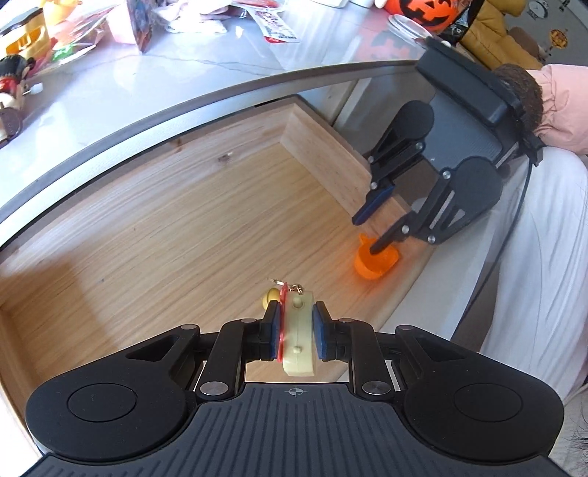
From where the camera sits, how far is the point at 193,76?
128 millimetres

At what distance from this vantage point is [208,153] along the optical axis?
260mm

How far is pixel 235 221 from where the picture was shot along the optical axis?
0.269 metres

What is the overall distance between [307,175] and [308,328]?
23.3 centimetres

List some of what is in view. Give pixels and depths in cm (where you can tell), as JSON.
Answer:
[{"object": "small orange plastic cup", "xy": [375, 262], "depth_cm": 27.1}, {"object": "cream plastic keychain charm", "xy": [298, 341], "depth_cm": 11.9}, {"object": "wooden drawer floor", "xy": [176, 227], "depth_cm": 24.7}, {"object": "orange pumpkin bucket", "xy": [426, 14]}]

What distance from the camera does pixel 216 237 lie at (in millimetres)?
256

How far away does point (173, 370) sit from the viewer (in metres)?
0.066

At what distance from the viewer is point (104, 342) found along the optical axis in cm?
18.5

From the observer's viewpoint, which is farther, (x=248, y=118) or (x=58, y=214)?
(x=248, y=118)

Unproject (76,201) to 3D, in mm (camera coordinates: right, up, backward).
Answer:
(-177, 33, -171)

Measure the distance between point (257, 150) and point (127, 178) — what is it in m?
0.158

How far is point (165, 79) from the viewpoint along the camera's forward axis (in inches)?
4.77

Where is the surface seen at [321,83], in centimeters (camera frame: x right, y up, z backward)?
(2.1, 12.4, -18.9)

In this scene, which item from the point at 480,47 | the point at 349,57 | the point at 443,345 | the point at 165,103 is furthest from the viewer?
the point at 480,47

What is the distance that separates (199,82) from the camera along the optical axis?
0.127 meters

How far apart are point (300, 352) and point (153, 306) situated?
15.9 centimetres

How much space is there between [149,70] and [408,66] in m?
0.292

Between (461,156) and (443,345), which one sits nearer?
(443,345)
